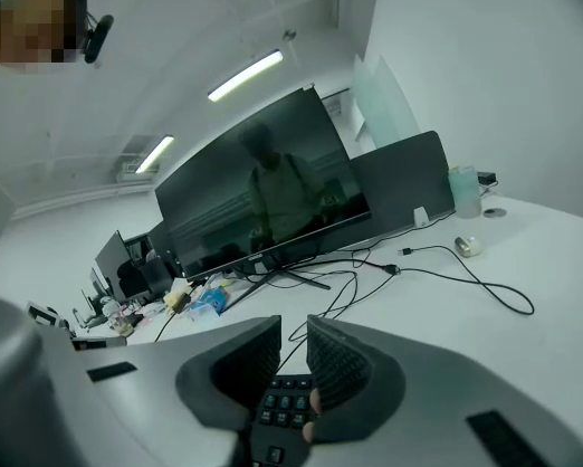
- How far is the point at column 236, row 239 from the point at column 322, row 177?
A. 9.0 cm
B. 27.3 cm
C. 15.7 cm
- B
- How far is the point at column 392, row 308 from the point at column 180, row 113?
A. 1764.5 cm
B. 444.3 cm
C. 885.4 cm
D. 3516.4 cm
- B
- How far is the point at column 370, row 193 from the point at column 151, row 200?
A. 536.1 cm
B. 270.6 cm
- A
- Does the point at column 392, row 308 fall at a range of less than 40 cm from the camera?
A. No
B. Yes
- B
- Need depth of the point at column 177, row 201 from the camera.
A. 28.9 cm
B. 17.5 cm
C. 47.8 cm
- C
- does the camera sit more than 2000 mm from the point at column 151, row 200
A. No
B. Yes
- B
